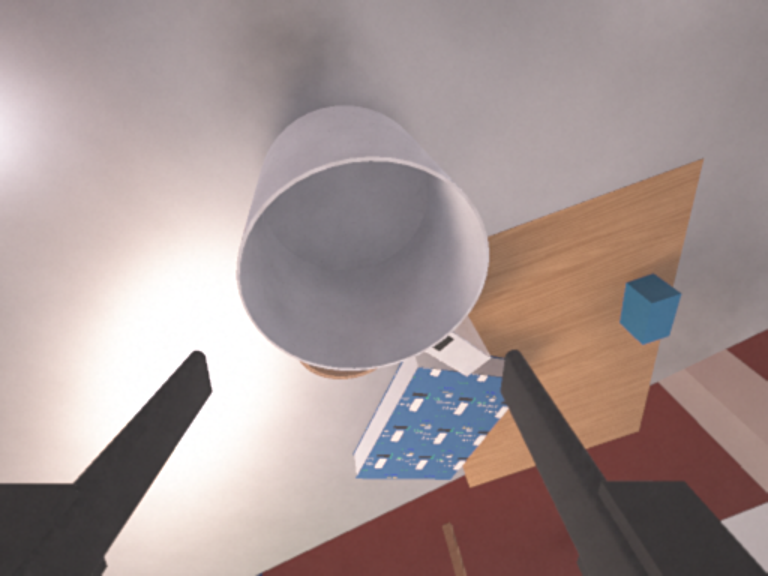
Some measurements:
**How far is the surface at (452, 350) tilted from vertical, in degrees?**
90 deg

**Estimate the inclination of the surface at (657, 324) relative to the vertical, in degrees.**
90 deg

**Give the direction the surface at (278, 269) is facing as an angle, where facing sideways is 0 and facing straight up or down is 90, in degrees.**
0 deg

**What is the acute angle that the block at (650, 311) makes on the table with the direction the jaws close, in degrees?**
73 deg

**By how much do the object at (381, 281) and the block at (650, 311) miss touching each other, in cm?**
22.5 centimeters

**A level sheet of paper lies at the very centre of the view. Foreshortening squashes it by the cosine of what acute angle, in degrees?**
37 deg

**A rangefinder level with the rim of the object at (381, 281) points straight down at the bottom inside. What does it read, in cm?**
10.2 centimeters

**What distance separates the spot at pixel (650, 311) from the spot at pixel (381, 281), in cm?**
25.5 centimeters

